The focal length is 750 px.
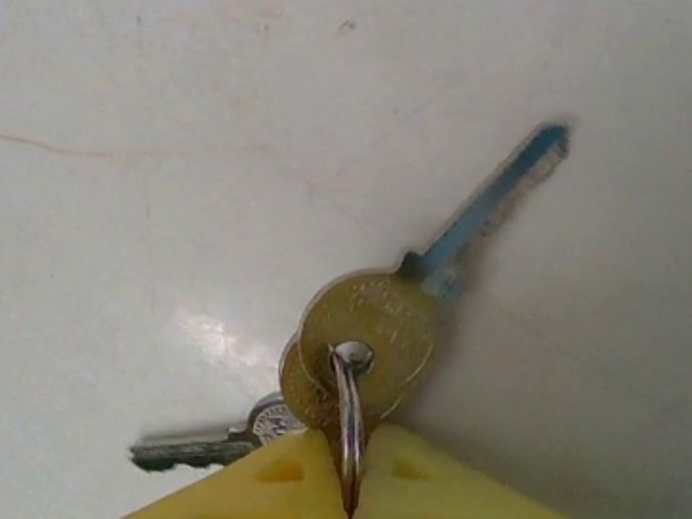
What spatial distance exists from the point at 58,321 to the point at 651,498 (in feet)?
0.29

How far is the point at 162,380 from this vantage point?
0.11 metres

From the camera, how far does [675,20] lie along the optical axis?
0.250ft

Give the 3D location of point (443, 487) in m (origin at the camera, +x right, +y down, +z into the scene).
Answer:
(0.010, 0.023, 0.079)

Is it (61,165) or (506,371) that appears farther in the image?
(61,165)

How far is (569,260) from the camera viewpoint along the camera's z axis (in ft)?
0.28

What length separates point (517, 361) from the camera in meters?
0.09

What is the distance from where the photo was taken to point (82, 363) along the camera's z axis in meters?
0.12

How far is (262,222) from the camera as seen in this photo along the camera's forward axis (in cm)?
10.0

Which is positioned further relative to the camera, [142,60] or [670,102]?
[142,60]

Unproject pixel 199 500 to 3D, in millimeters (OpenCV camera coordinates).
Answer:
(-15, 24, 76)

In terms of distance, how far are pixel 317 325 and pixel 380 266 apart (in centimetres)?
1.1

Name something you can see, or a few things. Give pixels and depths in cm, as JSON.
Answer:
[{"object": "key", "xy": [382, 321], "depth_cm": 9.0}]

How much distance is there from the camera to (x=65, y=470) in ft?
0.40

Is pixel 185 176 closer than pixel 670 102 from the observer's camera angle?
No

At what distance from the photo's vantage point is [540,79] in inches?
3.26
